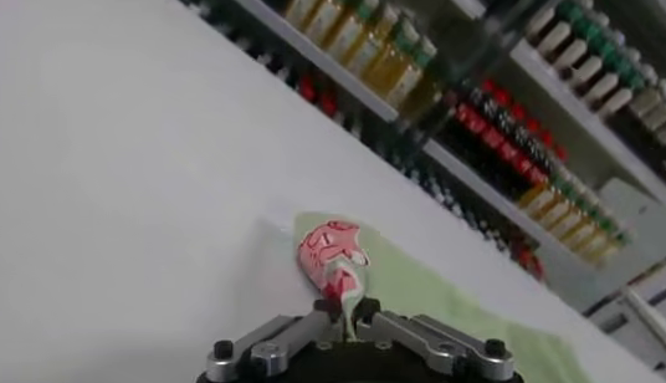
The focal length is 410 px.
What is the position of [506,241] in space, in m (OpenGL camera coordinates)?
(0.662, -0.193, -1.579)

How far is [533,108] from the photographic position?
1555 millimetres

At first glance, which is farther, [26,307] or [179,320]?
[179,320]

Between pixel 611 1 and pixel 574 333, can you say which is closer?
pixel 574 333

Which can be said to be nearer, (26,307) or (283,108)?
(26,307)

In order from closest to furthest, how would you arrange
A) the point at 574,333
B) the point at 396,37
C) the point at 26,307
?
the point at 26,307
the point at 574,333
the point at 396,37

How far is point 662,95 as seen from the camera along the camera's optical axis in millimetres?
1266

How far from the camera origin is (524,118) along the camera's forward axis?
1320mm

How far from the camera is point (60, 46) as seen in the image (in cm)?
27.1

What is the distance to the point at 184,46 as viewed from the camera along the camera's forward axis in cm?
38.9

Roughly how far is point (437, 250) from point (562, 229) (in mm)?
1208

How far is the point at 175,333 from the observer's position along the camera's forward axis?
7.37 inches

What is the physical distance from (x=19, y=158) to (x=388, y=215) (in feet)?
1.06

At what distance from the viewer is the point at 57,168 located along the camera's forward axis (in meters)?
0.21

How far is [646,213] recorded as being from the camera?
1.52m

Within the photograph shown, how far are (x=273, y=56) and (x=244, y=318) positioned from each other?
126.1 centimetres

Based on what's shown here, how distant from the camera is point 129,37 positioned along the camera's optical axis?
0.33 meters

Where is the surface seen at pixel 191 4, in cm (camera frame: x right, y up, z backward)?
(-39.6, 52.2, -114.8)

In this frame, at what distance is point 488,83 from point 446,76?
0.19 m

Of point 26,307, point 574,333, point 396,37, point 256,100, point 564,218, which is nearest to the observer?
point 26,307

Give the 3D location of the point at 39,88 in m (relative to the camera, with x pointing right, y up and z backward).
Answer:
(-0.172, 0.060, -0.234)

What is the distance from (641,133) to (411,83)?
77.4 centimetres

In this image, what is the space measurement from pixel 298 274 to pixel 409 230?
0.20 metres
